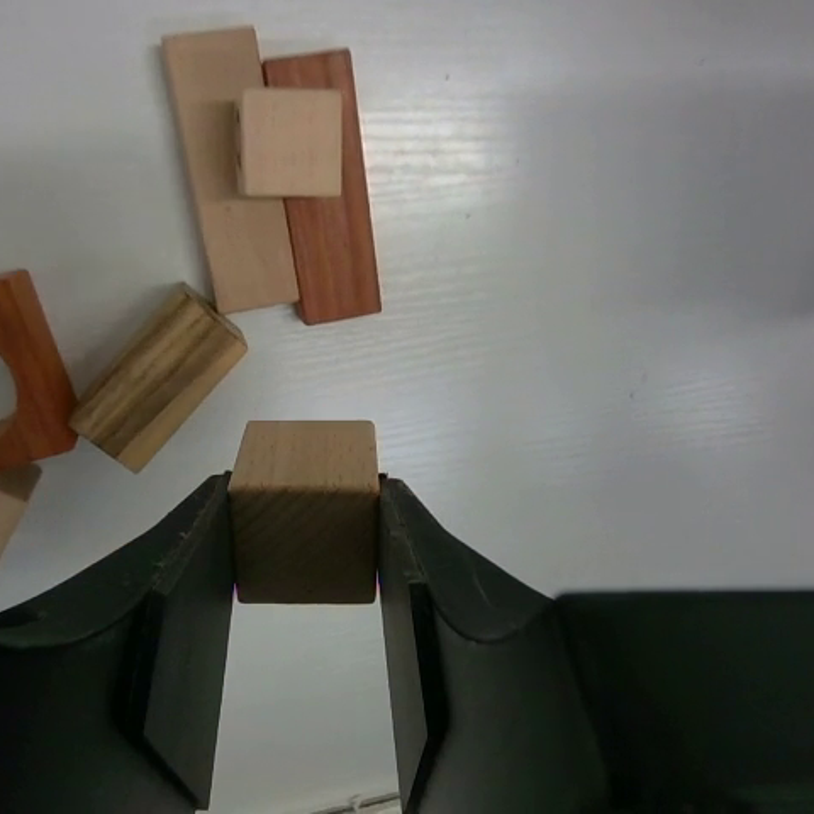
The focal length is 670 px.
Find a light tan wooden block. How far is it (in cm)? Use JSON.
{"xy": [304, 479], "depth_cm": 12.9}
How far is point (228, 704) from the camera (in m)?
0.300
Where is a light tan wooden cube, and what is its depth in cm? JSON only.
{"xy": [289, 128], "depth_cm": 19.3}
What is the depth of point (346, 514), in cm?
12.8
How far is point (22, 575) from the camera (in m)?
0.262
